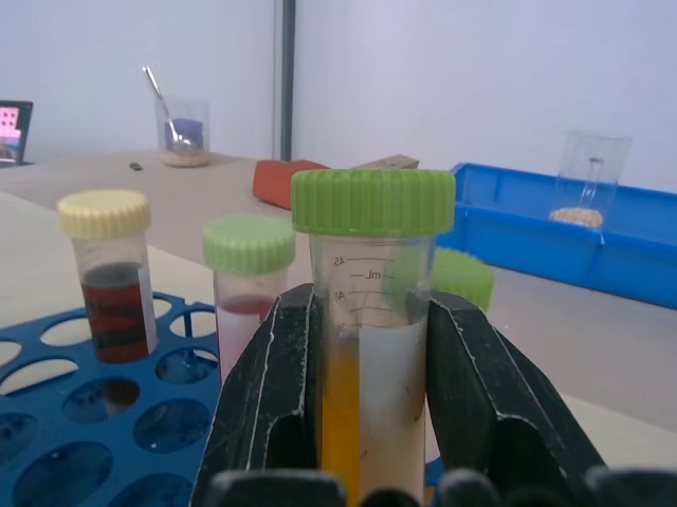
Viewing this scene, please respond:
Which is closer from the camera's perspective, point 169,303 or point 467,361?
point 467,361

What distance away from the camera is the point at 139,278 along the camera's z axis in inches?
7.19

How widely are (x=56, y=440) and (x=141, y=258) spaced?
0.075 m

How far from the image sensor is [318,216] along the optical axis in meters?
0.076

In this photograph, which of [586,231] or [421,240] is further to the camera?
[586,231]

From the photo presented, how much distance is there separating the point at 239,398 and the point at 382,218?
3.7 cm

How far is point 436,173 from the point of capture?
7.6 cm

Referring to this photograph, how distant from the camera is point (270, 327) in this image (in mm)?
74

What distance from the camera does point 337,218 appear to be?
0.074 m

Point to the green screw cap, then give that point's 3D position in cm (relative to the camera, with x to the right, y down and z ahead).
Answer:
[372,204], at (0.7, -0.8, 7.2)

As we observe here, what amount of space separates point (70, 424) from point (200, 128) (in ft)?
2.202

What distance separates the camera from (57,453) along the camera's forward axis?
0.474 feet

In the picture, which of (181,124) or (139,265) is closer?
(139,265)

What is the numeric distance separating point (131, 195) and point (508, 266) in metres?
0.349

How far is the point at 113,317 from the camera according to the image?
0.183 meters

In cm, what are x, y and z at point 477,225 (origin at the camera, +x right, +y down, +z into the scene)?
(14.1, -2.7, 40.7)

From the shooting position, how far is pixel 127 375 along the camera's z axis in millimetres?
183

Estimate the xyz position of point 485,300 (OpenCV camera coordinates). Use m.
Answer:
(0.049, 0.015, 0.134)
